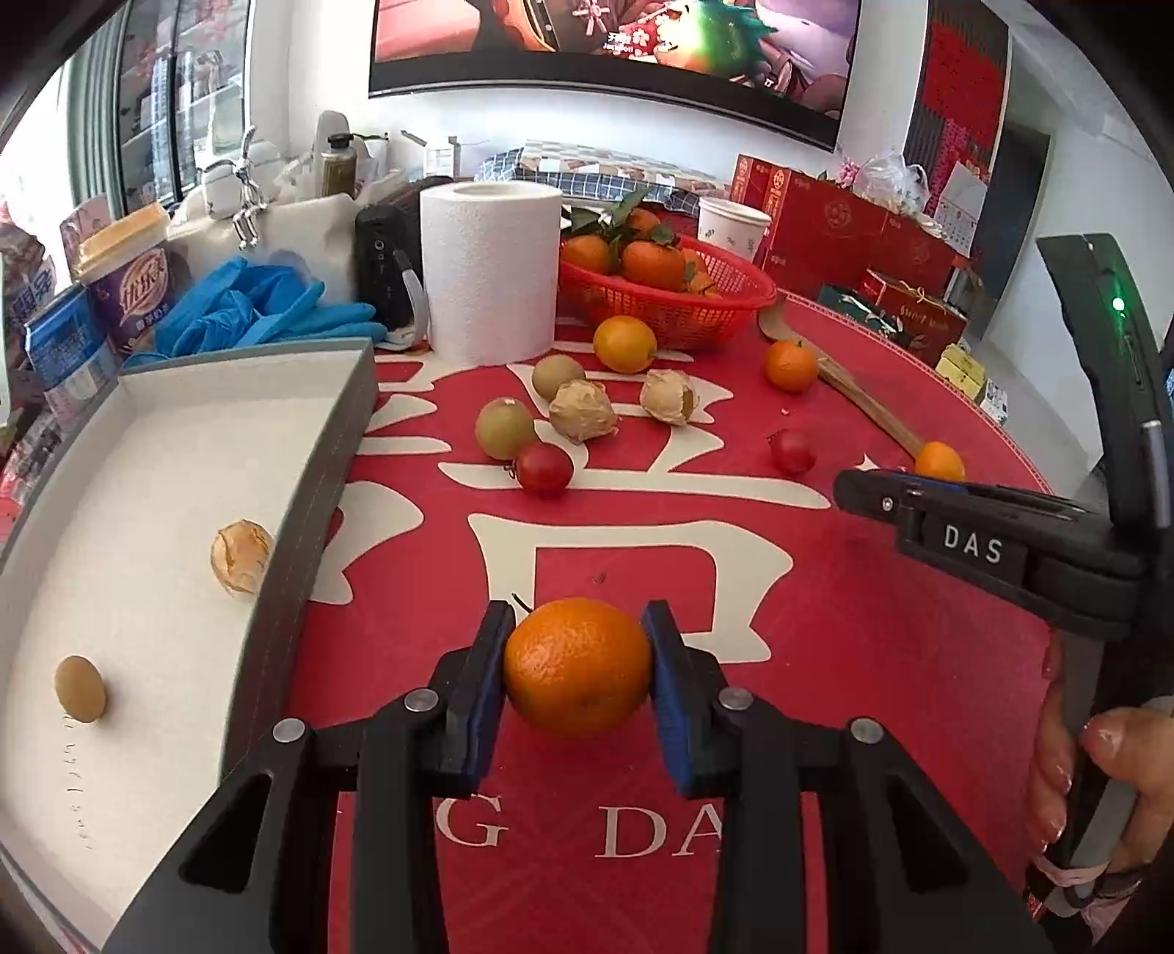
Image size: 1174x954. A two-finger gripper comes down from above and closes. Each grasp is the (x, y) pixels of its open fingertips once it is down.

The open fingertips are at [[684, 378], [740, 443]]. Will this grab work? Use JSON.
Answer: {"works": false, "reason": "misses"}

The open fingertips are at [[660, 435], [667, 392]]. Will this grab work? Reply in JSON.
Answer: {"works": true}

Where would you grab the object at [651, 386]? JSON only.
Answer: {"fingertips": [[641, 379], [687, 448]]}

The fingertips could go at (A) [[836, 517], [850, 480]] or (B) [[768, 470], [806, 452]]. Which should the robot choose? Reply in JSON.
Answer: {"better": "B", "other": "misses"}

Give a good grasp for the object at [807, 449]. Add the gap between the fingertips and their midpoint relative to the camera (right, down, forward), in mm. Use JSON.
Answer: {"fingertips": [[745, 420], [837, 500]], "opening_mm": 67, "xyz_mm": [113, -22, 217]}

